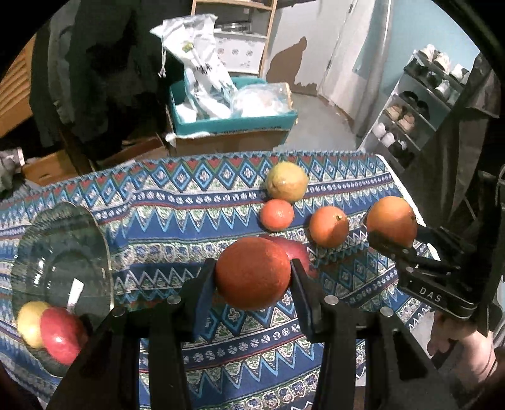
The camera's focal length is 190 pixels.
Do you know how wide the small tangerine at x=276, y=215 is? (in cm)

roughly 4.5cm

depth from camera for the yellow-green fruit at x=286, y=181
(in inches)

roughly 10.3in

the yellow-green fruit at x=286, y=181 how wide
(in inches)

roughly 2.5in

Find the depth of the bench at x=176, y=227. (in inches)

roughly 9.5in

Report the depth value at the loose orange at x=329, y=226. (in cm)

roughly 26.0cm

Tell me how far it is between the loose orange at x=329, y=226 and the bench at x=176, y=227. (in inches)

roughly 8.2in

